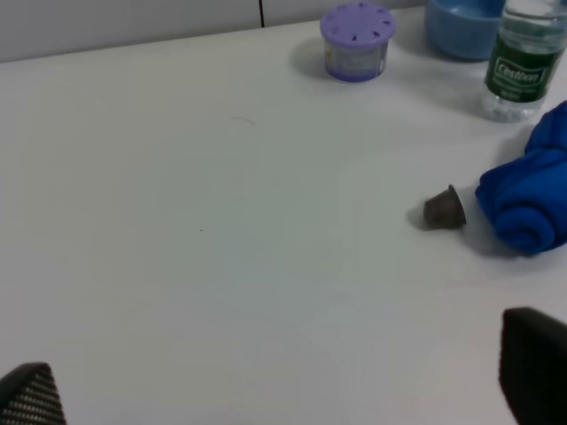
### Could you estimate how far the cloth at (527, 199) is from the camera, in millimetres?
Maybe 404mm.

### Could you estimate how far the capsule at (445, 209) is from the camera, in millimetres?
Maybe 438mm.

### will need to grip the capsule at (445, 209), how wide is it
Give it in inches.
Around 1.3in across.

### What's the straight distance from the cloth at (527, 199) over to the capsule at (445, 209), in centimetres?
Around 6.1cm.

